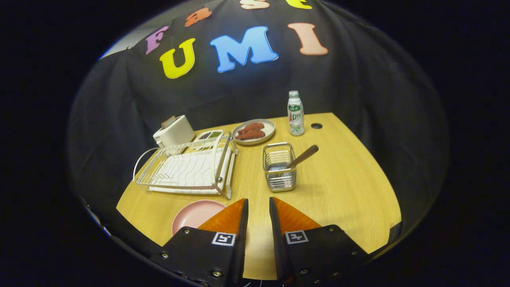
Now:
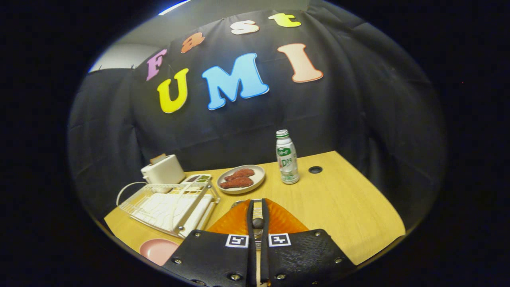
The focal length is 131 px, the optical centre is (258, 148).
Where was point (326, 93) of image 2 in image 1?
[329, 65]
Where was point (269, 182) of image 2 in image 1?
[279, 134]
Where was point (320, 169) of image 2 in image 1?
[320, 125]
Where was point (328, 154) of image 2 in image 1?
[327, 115]
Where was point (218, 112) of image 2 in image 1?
[228, 74]
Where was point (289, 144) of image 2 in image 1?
[299, 102]
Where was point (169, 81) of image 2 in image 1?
[173, 51]
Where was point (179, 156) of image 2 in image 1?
[188, 117]
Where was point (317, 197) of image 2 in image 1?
[320, 146]
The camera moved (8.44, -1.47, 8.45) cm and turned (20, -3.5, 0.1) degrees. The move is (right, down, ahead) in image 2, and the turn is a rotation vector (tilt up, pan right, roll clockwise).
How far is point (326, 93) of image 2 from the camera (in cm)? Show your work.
Same point in image 1: (329, 65)
Lens distortion: too large to triangulate
Depth by eye ≈ 51.7 cm
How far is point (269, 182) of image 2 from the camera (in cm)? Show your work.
Same point in image 1: (279, 134)
Lens distortion: too large to triangulate
Depth by eye ≈ 45.3 cm
